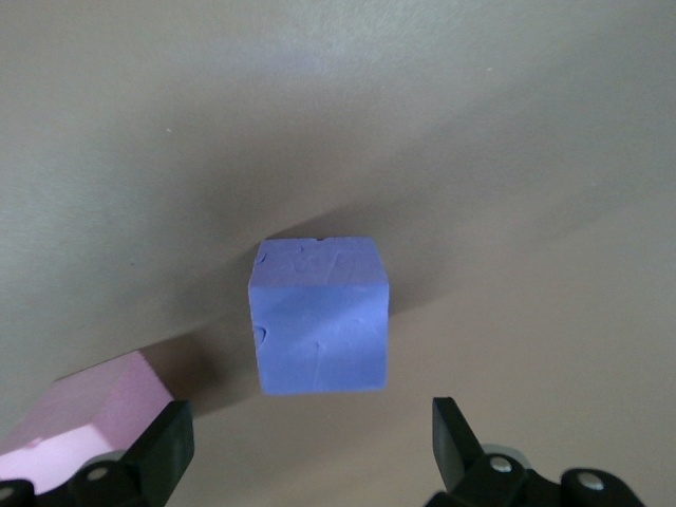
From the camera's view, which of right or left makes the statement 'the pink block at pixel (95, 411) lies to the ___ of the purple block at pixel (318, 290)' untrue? right
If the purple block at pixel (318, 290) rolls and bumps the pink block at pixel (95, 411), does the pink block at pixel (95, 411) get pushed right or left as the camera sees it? left
